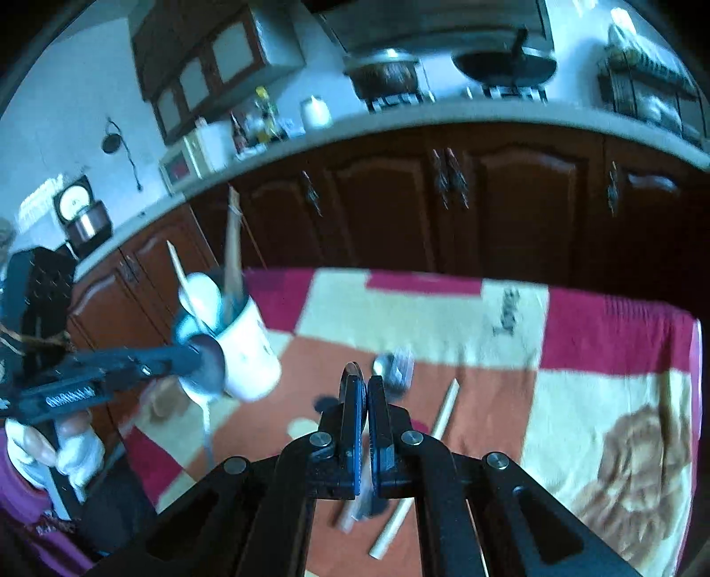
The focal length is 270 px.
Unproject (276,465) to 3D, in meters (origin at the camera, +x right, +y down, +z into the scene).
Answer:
(-0.023, 0.042, 0.067)

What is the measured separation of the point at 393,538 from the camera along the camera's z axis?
0.568 ft

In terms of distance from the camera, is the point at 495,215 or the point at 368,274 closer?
the point at 368,274

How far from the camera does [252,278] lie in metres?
0.522

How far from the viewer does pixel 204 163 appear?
3.640ft

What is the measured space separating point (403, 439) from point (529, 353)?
0.251 meters

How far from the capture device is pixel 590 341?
224mm

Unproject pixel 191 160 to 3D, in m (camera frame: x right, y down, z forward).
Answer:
(-0.891, -0.838, 1.099)

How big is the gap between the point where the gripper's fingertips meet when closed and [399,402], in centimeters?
17.0

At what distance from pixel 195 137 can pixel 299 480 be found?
159.1cm

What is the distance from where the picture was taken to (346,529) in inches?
7.27

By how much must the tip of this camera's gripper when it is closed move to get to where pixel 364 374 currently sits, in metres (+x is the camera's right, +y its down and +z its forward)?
(0.008, 0.034, 0.196)

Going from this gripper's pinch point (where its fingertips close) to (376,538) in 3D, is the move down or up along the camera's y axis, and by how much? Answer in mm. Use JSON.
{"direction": "down", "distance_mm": 153}

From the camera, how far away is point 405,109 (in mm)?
487

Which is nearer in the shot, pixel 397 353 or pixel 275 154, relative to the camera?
pixel 397 353

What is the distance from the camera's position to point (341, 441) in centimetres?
7.8

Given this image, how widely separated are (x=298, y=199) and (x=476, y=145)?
1.867 feet

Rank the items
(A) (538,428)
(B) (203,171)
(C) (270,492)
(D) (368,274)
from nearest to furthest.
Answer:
1. (C) (270,492)
2. (A) (538,428)
3. (D) (368,274)
4. (B) (203,171)

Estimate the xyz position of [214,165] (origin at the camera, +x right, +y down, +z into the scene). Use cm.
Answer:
(-75.5, -79.0, 114.2)

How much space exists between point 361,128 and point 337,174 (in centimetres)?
16.7

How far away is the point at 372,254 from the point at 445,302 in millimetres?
557

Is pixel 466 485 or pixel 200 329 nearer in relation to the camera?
pixel 466 485

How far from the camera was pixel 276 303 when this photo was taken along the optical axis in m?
0.458

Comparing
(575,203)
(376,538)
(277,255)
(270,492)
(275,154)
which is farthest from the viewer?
(277,255)

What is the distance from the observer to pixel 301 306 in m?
0.428

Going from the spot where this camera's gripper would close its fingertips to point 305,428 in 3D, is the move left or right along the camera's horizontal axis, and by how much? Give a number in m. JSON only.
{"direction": "left", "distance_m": 0.059}

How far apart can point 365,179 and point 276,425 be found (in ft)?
2.104
